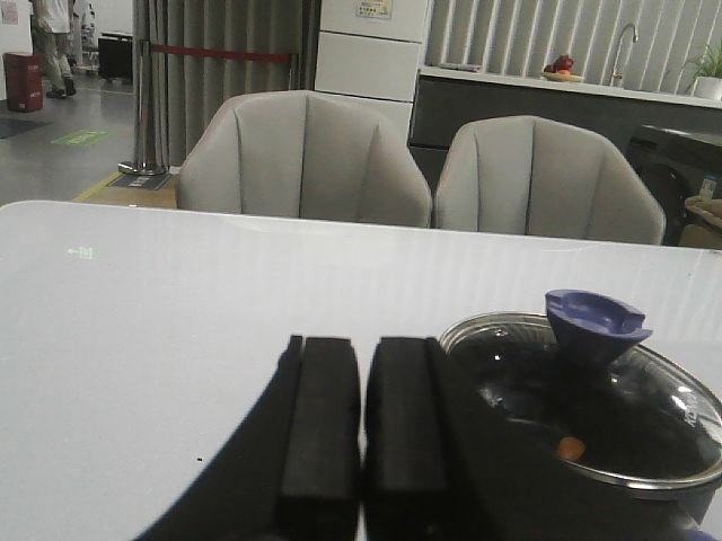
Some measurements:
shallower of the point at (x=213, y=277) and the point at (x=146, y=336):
the point at (x=146, y=336)
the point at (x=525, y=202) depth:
121.8cm
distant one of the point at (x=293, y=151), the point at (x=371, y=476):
the point at (x=293, y=151)
